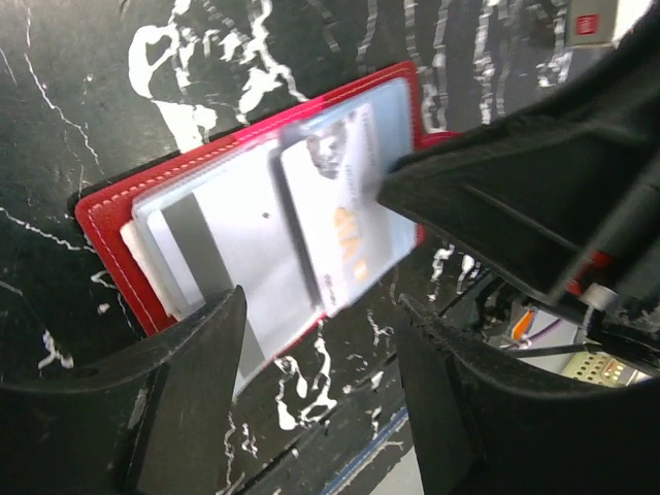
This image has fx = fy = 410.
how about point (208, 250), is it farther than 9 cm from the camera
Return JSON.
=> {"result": true}
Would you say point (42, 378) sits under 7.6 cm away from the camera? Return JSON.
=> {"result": false}
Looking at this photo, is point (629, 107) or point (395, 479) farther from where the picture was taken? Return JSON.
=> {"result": "point (395, 479)"}
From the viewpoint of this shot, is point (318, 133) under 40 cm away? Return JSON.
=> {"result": true}
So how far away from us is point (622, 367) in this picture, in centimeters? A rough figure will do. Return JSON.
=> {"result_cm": 65}
